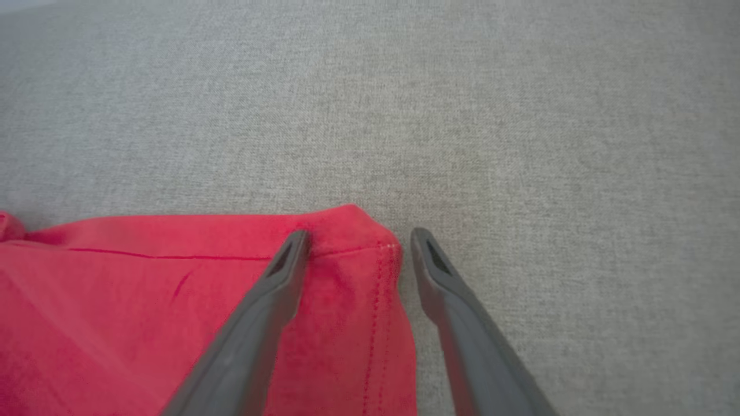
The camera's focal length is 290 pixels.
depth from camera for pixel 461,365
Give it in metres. about 0.065m
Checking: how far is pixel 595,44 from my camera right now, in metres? about 0.132m
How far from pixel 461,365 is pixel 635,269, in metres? about 0.085m
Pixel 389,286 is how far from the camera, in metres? about 0.105m
